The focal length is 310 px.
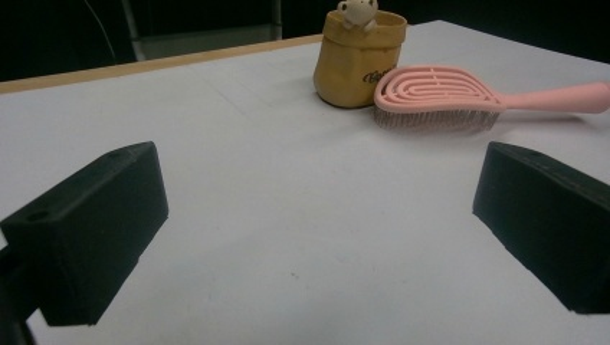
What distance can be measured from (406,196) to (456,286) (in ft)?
0.228

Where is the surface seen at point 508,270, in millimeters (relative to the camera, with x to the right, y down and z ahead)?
(112, 54, 171)

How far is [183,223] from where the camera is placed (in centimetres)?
18.7

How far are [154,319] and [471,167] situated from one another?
0.236 metres

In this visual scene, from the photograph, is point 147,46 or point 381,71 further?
point 147,46

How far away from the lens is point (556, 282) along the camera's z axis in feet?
0.211

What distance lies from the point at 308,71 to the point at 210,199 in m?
0.248

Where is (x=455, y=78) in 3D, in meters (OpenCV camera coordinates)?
(0.142, -0.090, 0.294)

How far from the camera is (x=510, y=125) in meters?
0.304

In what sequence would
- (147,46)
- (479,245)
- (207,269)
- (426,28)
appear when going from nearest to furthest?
(207,269) → (479,245) → (426,28) → (147,46)

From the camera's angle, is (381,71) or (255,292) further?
(381,71)

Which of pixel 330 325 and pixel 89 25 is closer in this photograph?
pixel 330 325

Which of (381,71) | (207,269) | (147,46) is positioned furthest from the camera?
(147,46)

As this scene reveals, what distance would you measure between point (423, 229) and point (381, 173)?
57 millimetres

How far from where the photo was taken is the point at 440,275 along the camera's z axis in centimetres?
16.7

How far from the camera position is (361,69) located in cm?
28.7

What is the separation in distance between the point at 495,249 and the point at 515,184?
13.4 centimetres

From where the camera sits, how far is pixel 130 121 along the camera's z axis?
0.277 meters

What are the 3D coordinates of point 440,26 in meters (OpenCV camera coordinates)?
(0.264, -0.285, 0.604)

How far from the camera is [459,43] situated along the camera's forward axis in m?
0.518

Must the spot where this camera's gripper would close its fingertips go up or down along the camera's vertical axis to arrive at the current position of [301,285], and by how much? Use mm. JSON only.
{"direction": "down", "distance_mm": 62}

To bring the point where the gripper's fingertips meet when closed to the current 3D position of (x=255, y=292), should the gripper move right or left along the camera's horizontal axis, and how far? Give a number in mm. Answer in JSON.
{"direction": "left", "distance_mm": 30}

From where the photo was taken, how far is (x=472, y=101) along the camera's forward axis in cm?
26.9

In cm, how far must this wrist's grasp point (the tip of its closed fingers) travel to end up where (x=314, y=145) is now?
15.3

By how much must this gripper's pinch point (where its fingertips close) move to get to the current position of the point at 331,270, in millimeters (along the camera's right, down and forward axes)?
(9, 57, 59)

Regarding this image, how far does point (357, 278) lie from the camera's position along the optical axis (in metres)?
0.163

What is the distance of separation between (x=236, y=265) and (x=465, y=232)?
5.45 inches
